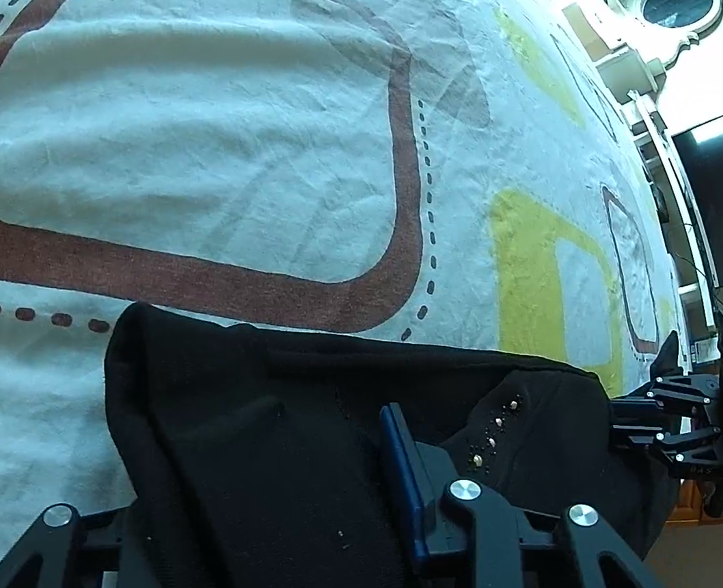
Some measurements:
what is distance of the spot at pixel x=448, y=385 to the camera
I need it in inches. 6 inches
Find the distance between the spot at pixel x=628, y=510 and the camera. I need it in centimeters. 21 centimeters
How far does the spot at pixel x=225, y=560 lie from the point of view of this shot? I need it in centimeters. 6 centimeters
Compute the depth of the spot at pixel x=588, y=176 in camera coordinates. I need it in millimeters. 427 millimeters
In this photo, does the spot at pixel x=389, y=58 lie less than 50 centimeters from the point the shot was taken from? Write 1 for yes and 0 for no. 1
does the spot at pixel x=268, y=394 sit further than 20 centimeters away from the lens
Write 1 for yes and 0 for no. 0
